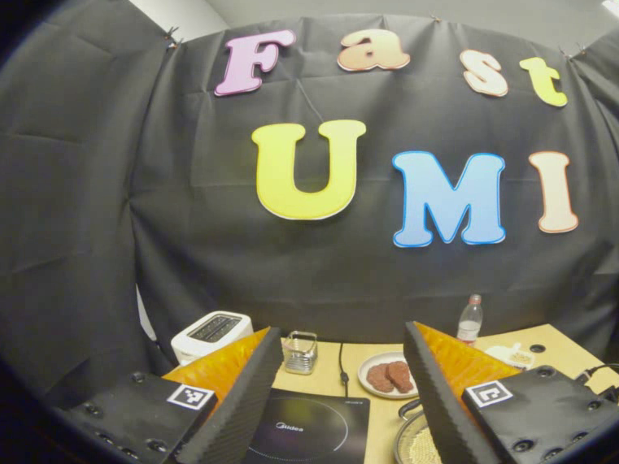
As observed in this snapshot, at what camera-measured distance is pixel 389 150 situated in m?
0.682

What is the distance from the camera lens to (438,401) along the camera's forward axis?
7.1cm

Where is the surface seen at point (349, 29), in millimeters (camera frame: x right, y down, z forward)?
(124, -865, 689)

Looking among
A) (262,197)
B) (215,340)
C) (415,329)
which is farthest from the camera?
(262,197)

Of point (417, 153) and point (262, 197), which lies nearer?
point (417, 153)

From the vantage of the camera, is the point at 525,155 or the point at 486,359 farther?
the point at 525,155

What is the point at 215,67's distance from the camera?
0.766 m

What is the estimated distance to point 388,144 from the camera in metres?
0.681

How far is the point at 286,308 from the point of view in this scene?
31.70 inches

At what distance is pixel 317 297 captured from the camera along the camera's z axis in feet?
2.544

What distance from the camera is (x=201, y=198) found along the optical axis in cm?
79.7

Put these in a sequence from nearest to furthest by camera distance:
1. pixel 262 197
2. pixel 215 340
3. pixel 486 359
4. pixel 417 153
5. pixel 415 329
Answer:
1. pixel 486 359
2. pixel 415 329
3. pixel 215 340
4. pixel 417 153
5. pixel 262 197

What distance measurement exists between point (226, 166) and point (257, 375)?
766 mm

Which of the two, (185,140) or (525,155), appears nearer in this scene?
(525,155)

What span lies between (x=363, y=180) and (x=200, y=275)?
65.1 cm

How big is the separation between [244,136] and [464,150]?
2.224 feet

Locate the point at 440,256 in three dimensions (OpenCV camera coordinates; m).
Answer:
(0.370, 0.085, 0.672)

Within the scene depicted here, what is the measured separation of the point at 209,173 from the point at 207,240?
0.248 meters

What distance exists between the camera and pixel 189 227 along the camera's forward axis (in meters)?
0.823

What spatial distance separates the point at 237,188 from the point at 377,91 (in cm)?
55.2

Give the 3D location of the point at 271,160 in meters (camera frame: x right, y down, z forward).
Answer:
(-0.116, -0.237, 0.736)

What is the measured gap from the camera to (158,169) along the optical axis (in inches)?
32.28

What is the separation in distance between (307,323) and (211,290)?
355 mm
